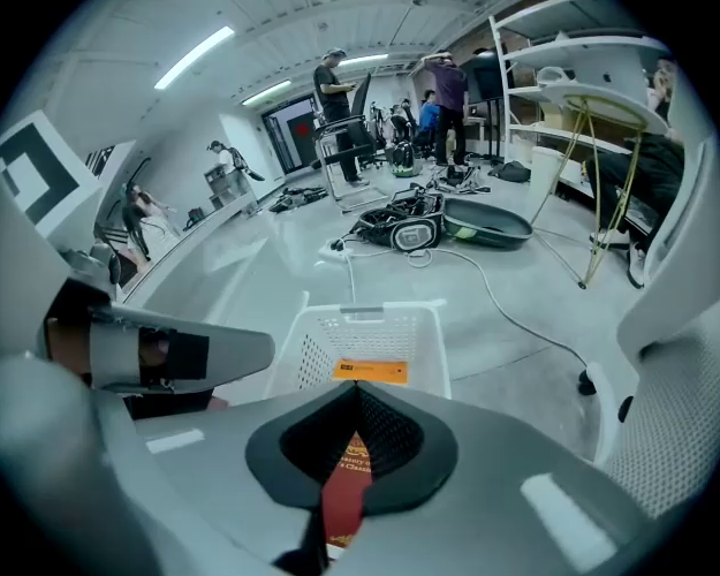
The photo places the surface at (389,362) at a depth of 33.2 cm.
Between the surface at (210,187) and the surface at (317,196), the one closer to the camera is the surface at (317,196).
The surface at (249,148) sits 326.3 cm from the camera.
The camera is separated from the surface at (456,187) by 112.5 cm.
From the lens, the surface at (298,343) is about 30.7 cm away.
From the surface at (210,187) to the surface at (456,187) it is 482.0 cm.
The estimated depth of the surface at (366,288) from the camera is 63.5 cm.
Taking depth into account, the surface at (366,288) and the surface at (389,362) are 33.9 cm apart.
